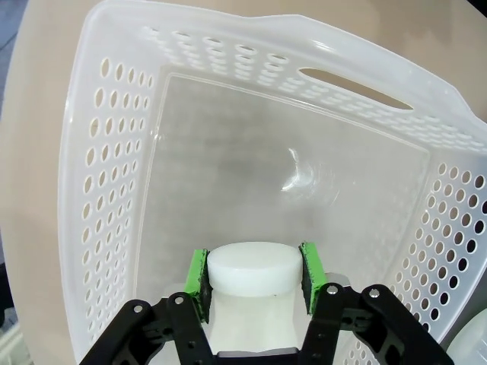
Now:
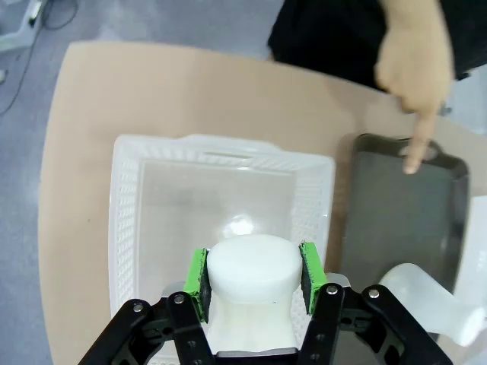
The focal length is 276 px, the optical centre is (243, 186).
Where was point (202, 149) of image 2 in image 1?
[315, 58]
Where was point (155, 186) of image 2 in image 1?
[185, 125]
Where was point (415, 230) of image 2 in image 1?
out of view
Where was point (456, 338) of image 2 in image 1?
out of view
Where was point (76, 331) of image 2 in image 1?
[47, 320]
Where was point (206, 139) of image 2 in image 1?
[335, 33]
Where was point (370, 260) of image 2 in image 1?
hidden
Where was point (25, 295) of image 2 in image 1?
hidden
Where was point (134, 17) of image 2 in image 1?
out of view
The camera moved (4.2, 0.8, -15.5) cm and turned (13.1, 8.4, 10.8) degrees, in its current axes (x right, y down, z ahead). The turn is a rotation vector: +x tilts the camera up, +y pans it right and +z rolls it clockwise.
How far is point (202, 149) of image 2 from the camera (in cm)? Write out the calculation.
Same point in image 1: (315, 58)
Lens distortion: too large to triangulate
Estimated depth ~ 25.2 cm
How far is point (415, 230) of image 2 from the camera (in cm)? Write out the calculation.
Same point in image 1: out of view, so can't triangulate
Estimated depth ~ 38.0 cm
